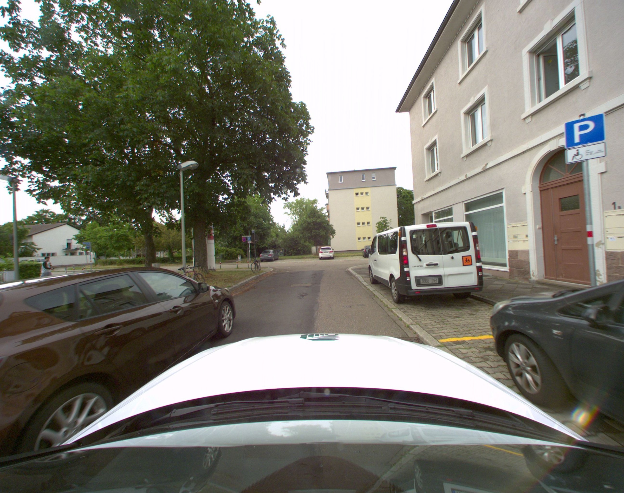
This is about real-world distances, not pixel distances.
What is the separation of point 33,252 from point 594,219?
215 ft

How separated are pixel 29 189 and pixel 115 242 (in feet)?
87.5

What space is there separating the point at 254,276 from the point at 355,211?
33.1m

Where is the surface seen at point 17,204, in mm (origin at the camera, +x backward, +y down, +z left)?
(-8716, -1484, 11155)

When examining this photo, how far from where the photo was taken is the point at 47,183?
11640 mm

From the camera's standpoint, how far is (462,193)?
975 cm

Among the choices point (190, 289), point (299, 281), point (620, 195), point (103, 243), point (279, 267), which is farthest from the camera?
point (103, 243)

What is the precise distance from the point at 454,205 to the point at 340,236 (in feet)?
110

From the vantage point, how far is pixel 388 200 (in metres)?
42.9

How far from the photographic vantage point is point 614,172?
4741 millimetres

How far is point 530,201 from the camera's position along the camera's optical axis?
662cm

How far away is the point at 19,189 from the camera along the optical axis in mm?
10313

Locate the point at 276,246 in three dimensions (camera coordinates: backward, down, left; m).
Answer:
(-44.28, 0.34, 7.59)

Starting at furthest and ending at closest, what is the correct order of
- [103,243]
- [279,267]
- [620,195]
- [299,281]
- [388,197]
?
[388,197] → [103,243] → [279,267] → [299,281] → [620,195]

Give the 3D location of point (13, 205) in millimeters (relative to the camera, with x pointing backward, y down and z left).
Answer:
(-8549, -1424, 11098)

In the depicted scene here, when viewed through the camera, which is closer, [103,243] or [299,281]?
[299,281]

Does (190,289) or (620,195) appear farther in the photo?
(620,195)

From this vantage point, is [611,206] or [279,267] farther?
[279,267]

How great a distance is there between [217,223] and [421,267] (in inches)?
422

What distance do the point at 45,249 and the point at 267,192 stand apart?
200ft

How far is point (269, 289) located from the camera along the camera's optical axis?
9.46 m

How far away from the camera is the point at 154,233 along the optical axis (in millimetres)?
13517

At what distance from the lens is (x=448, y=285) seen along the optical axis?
5344 mm
